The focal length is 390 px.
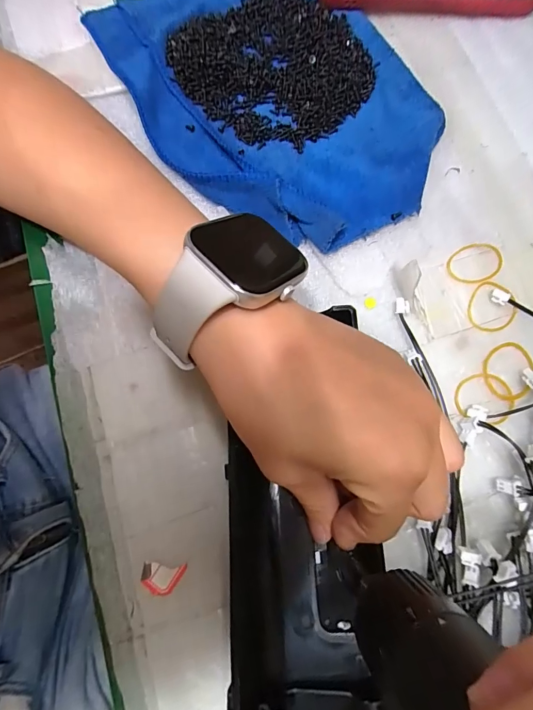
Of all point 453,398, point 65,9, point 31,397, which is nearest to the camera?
point 453,398

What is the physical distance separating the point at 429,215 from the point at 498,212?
4.8cm

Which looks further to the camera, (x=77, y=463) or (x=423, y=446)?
(x=77, y=463)

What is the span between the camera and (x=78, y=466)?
0.711ft

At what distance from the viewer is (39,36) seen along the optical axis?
27.4 cm

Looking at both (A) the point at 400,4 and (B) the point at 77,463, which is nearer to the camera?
(B) the point at 77,463

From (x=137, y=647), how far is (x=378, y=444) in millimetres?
165

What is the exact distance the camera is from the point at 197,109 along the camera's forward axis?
250mm

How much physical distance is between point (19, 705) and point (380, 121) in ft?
1.541

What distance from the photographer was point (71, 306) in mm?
234

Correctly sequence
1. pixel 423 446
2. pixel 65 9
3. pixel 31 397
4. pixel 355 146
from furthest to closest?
pixel 31 397
pixel 65 9
pixel 355 146
pixel 423 446

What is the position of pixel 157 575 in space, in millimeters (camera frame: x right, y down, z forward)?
(-53, 107, 202)

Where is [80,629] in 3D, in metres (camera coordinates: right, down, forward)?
(-0.150, 0.221, 0.339)

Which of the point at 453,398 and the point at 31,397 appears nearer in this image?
the point at 453,398

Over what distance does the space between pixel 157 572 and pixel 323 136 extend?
10.52 inches

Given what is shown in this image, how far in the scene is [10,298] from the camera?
55.5 cm

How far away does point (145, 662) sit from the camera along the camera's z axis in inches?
7.82

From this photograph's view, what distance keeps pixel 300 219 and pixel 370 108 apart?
0.097 meters

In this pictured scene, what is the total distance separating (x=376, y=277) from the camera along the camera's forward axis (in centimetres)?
22.7

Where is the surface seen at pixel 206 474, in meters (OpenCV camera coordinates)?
(-0.031, 0.062, 0.210)

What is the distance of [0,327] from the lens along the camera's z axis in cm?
63.3

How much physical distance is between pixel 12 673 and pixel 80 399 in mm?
229

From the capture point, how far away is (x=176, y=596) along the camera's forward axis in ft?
0.663
